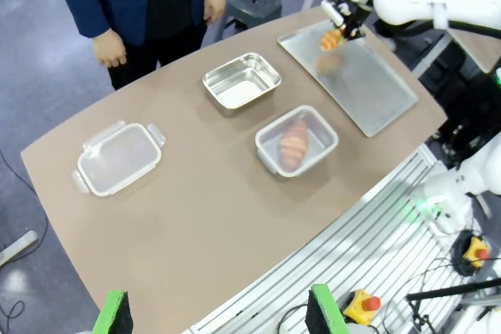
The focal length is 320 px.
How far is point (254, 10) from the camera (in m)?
1.54
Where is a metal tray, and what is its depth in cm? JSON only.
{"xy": [372, 94], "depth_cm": 85.9}
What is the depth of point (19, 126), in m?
1.68
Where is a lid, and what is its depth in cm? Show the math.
Location: (124, 152)
Edges: (76, 182), (158, 130)
Size in pixels = √((158 − 76)² + (182 − 130)²) = 97 px
Physical size ≈ 23.4 cm
Depth = focal length × physical size ÷ size in pixels = 320 × 23.4 ÷ 97 = 77.2 cm
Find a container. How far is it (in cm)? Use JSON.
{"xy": [239, 83], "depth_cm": 82.9}
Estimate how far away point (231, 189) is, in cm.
73.5
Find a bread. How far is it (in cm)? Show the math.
Location: (294, 143)
Edges: (279, 145), (307, 145)
Size in pixels = 307 − 279 = 28 px
Physical size ≈ 6.9 cm
Depth = focal length × physical size ÷ size in pixels = 320 × 6.9 ÷ 28 = 78.9 cm
